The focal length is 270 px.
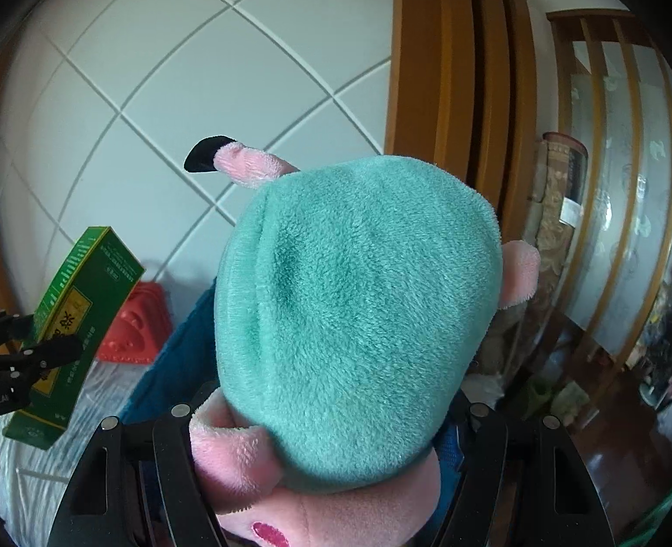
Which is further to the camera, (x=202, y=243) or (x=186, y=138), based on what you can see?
(x=202, y=243)

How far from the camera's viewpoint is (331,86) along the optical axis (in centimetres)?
40.1

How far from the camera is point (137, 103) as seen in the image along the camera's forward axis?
0.32 meters

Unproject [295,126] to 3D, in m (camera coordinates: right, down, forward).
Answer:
(-0.073, -0.266, 0.433)

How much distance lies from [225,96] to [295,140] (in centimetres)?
16.5

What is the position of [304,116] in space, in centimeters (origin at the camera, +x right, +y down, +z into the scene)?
(-5.6, -28.5, 42.6)

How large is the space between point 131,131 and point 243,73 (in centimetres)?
23.6

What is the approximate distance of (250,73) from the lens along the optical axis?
0.37 meters

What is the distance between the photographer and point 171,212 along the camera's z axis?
0.46 metres

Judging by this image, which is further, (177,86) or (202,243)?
(202,243)

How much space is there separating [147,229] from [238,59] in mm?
381

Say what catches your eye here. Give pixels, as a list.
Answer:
- blue bin (178, 348)

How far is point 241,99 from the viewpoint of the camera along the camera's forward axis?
392mm

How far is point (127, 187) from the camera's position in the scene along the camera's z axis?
0.39 m

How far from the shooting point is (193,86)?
0.36 meters

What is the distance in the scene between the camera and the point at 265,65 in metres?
0.36

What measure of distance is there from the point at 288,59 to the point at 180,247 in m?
0.43
